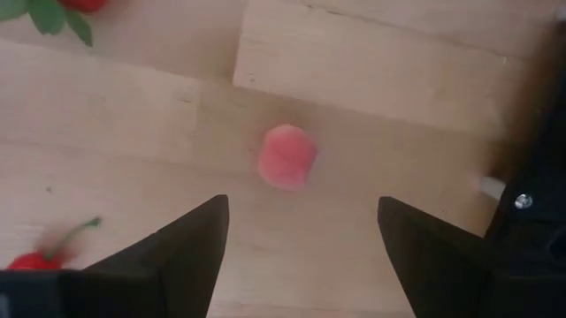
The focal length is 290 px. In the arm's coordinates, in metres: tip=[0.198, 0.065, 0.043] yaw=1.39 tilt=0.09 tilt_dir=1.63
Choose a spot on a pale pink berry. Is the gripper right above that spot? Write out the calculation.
Pale pink berry: at (287, 158)
Going straight down, the gripper lands at: (295, 163)
Error right in the image ≈ -0.004 m
Error up in the image ≈ 0.002 m
Image right, in the arm's axes = (cos(yaw), sin(yaw)) = (cos(1.39), sin(1.39)) = (0.180, 0.984)
Image up, in the arm's axes = (-sin(yaw), cos(yaw)) = (-0.984, 0.180)
Move = error right × image right + error up × image up = -0.004 × (0.180, 0.984) + 0.002 × (-0.984, 0.180) = (-0.003, -0.004) m
New position = tip + move = (0.198, 0.065) + (-0.003, -0.004) = (0.195, 0.061) m
Distance to move = √((-0.003)² + (-0.004)²) = 0.005 m
Lined up (within 0.02 m)? 0.005 < 0.02, so yes
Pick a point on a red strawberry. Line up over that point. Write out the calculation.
Red strawberry: at (36, 259)
Going straight down, the gripper lands at: (295, 163)
Error right in the image ≈ -0.148 m
Error up in the image ≈ -0.053 m
Image right, in the arm's axes = (cos(yaw), sin(yaw)) = (cos(1.39), sin(1.39)) = (0.180, 0.984)
Image up, in the arm's axes = (-sin(yaw), cos(yaw)) = (-0.984, 0.180)
Move = error right × image right + error up × image up = -0.148 × (0.180, 0.984) + (-0.053) × (-0.984, 0.180) = (0.026, -0.155) m
New position = tip + move = (0.198, 0.065) + (0.026, -0.155) = (0.224, -0.090) m
Distance to move = √(0.026² + (-0.155)²) = 0.157 m
Lined up before moving (within 0.02 m)? 0.157 ≥ 0.02, so no
